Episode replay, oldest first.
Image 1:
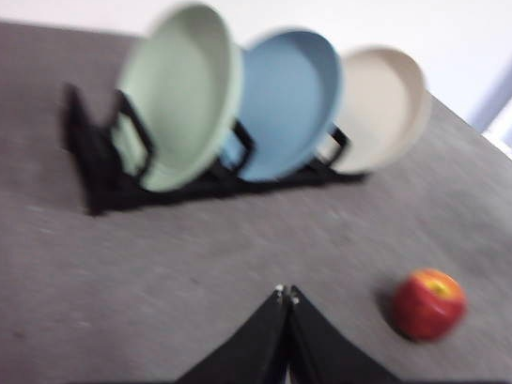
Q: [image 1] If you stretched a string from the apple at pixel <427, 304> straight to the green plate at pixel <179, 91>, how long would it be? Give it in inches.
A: 13.6
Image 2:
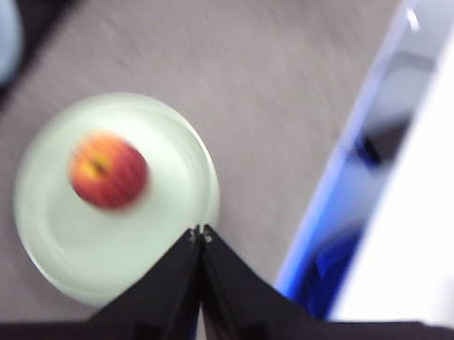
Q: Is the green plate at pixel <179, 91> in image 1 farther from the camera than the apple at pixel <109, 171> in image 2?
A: Yes
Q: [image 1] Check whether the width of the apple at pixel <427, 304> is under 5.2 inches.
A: Yes
